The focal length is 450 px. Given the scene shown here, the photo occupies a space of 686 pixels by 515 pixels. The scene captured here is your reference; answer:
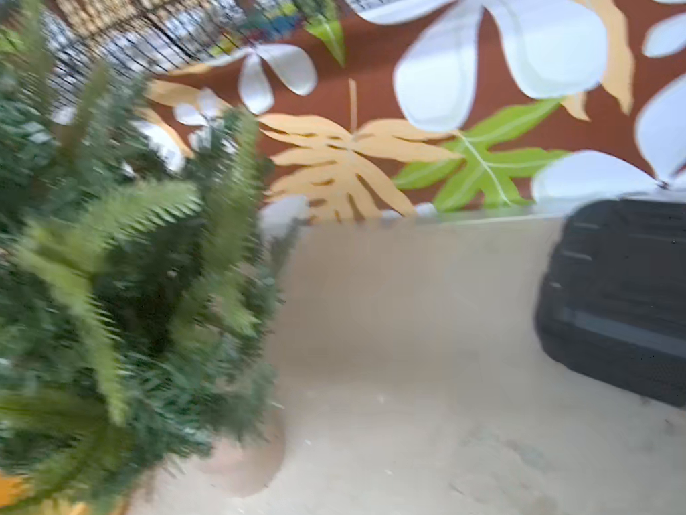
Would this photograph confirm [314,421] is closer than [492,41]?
Yes

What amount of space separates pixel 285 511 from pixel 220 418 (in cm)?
19.5

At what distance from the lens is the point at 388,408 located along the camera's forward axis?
0.420m

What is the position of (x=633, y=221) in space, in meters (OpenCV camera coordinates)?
(0.224, -0.025, 0.410)

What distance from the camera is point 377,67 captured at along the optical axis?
0.510 metres

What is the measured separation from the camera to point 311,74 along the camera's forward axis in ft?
1.733

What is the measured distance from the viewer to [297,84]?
0.538 meters

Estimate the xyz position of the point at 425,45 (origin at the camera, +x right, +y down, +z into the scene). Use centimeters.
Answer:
(7.6, -19.5, 48.8)

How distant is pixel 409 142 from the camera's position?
562 mm

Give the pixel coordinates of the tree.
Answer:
(37, 274)

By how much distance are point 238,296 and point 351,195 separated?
0.408m

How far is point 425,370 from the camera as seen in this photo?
0.440 m

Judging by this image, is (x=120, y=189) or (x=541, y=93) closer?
(x=120, y=189)

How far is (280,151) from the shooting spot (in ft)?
1.988

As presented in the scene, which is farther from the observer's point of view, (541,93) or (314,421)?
(541,93)

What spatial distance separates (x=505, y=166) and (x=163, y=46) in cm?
42.1

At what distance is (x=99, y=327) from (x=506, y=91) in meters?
0.456

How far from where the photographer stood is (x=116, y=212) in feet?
0.588
